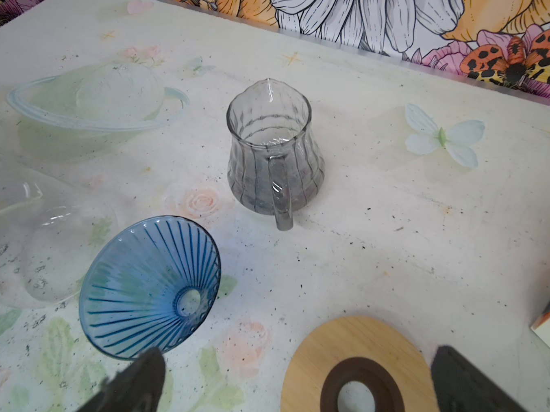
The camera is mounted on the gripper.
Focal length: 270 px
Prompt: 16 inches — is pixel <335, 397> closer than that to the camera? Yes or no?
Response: yes

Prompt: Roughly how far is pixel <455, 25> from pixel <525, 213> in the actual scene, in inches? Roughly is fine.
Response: 11 inches

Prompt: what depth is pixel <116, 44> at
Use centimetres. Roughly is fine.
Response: 49 centimetres

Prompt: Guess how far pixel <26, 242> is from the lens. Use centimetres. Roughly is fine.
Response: 32 centimetres

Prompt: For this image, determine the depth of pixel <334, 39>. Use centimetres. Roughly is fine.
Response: 48 centimetres

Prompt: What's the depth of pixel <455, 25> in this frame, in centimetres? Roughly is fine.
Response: 37 centimetres

